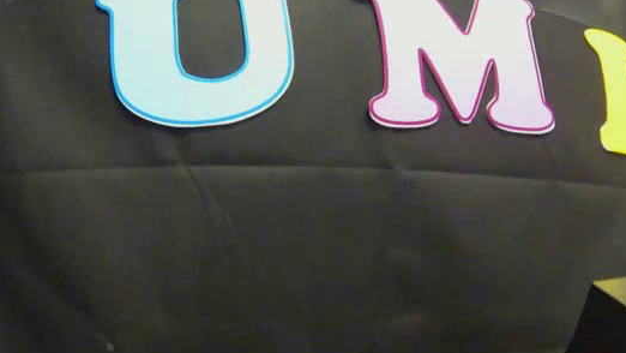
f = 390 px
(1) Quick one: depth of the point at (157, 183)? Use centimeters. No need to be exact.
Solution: 56 cm
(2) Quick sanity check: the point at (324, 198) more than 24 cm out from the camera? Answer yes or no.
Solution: yes
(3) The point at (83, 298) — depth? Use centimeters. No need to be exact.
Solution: 55 cm
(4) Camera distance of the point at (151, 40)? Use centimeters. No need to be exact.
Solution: 55 cm
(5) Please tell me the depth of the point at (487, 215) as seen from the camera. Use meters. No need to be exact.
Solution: 0.63 m
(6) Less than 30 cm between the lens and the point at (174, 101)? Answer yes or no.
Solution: no
